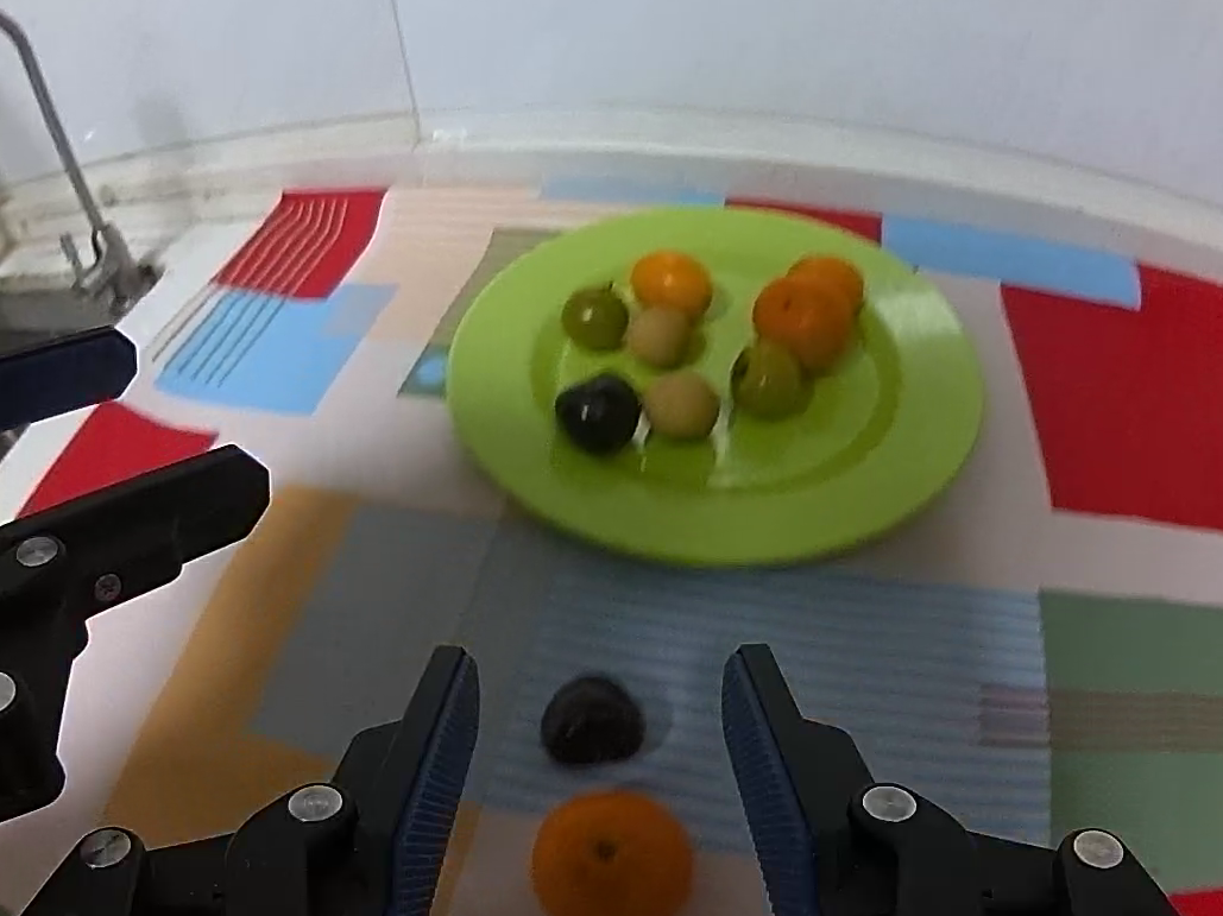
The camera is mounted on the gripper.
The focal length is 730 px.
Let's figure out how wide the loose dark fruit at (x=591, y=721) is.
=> 2.8 centimeters
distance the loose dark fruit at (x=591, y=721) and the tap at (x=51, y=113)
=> 47.2 centimeters
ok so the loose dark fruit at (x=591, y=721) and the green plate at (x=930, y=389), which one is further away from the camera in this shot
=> the green plate
